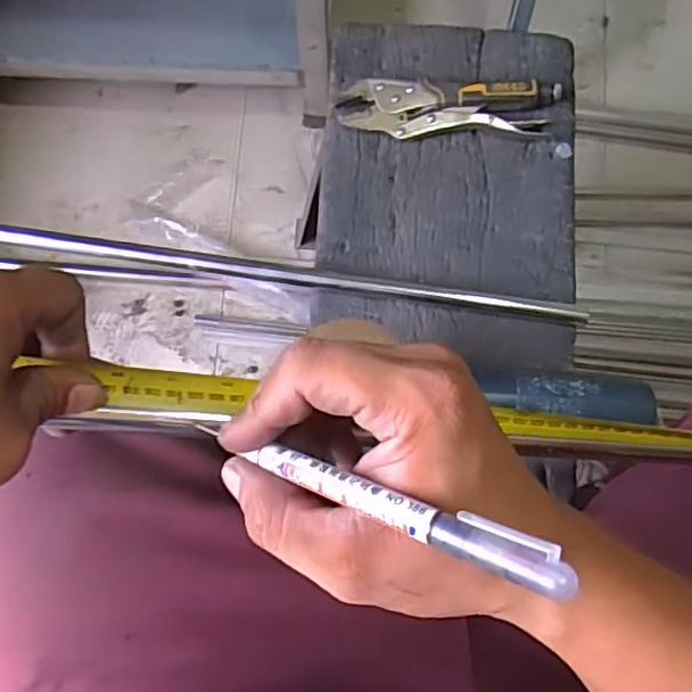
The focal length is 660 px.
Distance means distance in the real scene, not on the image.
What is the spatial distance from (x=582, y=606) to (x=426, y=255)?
0.434 meters

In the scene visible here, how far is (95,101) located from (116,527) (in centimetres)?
85.7

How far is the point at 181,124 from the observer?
1089 mm

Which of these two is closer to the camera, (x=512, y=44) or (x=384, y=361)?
(x=384, y=361)

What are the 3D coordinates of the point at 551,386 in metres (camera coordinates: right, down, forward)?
(0.168, 0.033, 0.538)

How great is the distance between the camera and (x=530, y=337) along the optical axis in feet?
2.000

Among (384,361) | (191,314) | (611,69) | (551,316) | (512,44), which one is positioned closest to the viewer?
(384,361)

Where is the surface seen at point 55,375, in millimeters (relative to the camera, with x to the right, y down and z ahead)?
(-127, 13, 290)

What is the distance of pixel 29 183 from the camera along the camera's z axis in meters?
1.063

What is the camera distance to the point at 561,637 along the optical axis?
0.242m

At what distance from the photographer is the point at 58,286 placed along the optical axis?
271 mm

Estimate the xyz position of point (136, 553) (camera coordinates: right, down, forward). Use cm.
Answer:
(-14.2, 14.1, 44.4)

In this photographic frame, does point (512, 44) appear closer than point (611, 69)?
Yes

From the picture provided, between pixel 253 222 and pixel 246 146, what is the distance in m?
0.130

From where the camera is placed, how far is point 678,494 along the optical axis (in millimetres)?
464

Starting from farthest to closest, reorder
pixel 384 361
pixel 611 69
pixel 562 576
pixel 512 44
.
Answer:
pixel 611 69, pixel 512 44, pixel 384 361, pixel 562 576

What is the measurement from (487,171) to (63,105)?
30.27 inches

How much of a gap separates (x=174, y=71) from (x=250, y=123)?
0.522 feet

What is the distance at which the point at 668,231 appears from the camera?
111.5cm

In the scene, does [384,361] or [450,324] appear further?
[450,324]

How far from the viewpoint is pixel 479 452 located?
22.5cm

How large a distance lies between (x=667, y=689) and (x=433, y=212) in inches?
18.84

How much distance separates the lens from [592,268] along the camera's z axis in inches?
39.75
